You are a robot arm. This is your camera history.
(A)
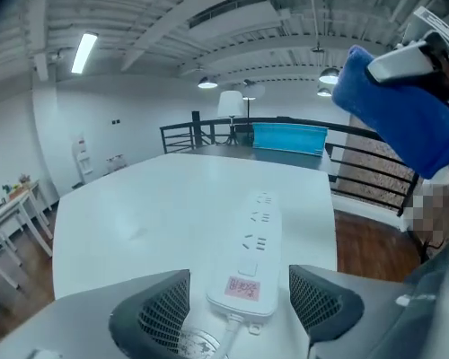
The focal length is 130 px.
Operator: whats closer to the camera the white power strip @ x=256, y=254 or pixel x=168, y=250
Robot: white power strip @ x=256, y=254
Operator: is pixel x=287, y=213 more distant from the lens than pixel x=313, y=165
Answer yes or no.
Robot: no
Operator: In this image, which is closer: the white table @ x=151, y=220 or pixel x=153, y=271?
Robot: pixel x=153, y=271
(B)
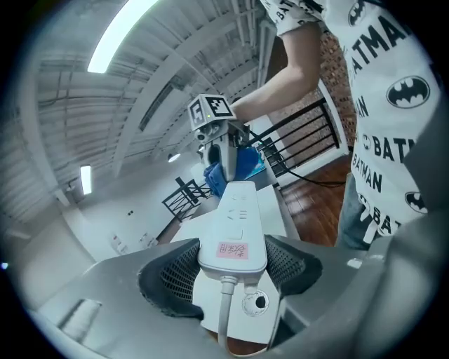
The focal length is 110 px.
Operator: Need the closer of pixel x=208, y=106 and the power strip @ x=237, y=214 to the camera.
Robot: power strip @ x=237, y=214
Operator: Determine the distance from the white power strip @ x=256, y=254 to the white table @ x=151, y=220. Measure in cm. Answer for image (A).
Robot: 19.5
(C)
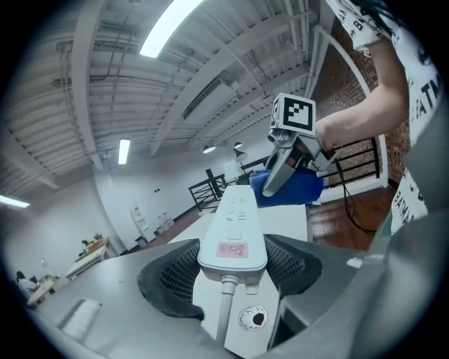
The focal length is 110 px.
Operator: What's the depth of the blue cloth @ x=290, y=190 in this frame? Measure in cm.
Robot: 19.3
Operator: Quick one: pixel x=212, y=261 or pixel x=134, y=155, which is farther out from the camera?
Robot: pixel x=134, y=155
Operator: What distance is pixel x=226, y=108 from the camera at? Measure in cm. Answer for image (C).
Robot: 310.3
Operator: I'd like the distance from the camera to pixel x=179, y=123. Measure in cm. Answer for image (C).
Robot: 285.4
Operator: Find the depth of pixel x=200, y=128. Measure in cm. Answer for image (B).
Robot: 22.4
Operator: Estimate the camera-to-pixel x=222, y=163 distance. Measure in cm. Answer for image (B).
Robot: 22.2
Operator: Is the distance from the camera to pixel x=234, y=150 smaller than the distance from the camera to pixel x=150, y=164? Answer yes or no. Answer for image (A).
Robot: no
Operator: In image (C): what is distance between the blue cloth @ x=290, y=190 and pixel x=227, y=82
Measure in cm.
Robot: 254.5
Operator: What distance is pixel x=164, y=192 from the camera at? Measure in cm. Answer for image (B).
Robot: 400.4
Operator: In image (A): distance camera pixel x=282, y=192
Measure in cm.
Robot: 26.9
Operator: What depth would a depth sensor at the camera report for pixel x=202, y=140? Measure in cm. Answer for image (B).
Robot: 24.4
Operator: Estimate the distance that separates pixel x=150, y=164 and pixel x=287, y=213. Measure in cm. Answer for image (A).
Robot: 59.7
